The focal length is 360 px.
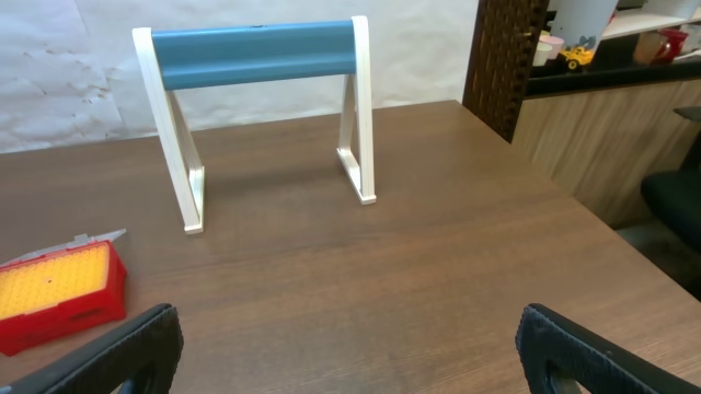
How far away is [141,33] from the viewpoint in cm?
42.8

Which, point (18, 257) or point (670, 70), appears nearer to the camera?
point (18, 257)

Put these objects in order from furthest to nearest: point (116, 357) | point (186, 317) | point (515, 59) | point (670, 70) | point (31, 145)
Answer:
point (670, 70)
point (515, 59)
point (31, 145)
point (186, 317)
point (116, 357)

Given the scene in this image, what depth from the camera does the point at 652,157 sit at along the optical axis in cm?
133.8

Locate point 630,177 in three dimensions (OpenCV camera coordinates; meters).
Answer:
(1.102, -0.085, 1.391)

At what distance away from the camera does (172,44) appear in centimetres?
43.9

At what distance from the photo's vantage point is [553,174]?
1.294 m

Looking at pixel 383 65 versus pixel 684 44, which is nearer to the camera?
pixel 383 65

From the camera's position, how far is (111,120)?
0.723 m

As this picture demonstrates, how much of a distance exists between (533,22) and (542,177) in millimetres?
444

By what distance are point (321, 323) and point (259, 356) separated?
0.080 meters

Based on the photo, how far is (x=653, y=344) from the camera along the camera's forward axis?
1.395ft

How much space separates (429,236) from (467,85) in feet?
1.751

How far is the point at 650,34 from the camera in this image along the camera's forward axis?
3.375ft

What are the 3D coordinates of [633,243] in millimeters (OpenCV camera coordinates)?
(1210, 187, 1510)

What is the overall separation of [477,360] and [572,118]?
1.030 meters

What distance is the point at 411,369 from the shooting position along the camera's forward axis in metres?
0.399

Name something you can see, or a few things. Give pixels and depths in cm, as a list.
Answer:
- stand (257,55): 47.1 cm
- tip box (53,287): 40.7 cm
